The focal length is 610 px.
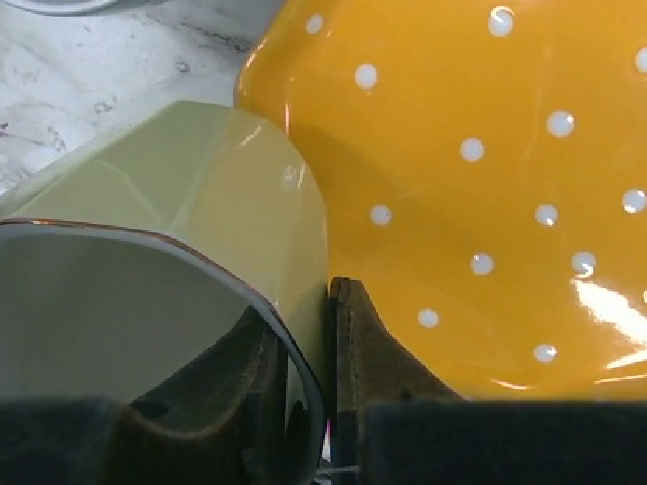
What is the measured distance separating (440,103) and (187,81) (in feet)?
0.39

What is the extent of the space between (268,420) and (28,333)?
0.08 m

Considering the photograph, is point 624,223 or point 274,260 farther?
point 624,223

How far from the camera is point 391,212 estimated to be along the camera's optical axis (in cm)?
21.9

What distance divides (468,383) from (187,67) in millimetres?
176

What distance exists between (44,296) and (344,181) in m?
0.11

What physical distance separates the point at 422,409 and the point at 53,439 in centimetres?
2.0

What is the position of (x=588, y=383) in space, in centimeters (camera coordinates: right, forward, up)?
(9.9, 22.7, -5.3)

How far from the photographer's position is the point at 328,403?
0.12m

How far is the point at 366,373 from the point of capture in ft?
0.29

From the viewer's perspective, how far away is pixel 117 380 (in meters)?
0.15

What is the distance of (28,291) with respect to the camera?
0.13 metres

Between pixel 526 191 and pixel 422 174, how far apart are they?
0.119 feet

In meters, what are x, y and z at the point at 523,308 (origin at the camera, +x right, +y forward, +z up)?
(0.074, 0.224, -0.024)

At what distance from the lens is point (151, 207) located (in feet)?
0.35

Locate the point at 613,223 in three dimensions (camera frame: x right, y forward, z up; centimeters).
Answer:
(10.0, 20.6, 0.7)

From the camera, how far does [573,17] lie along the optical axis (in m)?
0.18

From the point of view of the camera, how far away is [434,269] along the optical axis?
22.5 cm

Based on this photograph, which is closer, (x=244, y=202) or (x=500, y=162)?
(x=244, y=202)

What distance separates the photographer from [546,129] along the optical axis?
0.20 metres

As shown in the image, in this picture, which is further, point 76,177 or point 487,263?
point 487,263

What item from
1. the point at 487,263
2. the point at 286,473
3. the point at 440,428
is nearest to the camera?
the point at 440,428

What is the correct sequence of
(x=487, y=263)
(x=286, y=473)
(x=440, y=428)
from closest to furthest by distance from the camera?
(x=440, y=428) → (x=286, y=473) → (x=487, y=263)
